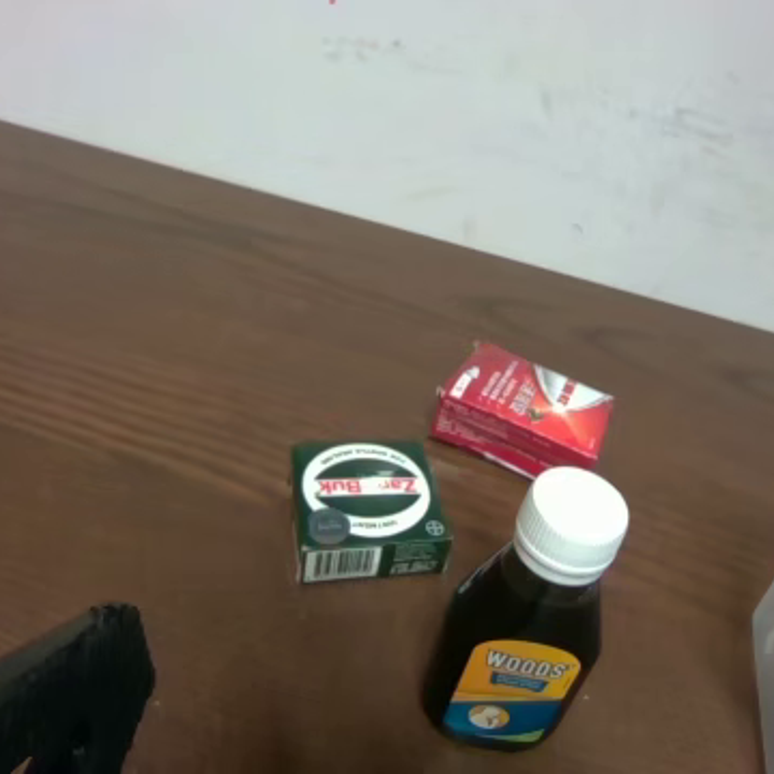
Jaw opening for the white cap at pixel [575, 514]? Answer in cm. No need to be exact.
3

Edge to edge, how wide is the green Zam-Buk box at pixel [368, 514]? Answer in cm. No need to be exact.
6

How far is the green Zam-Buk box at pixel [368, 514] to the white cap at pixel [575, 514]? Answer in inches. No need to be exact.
5

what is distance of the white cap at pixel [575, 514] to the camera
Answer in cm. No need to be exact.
19

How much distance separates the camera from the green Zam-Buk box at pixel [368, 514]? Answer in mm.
293

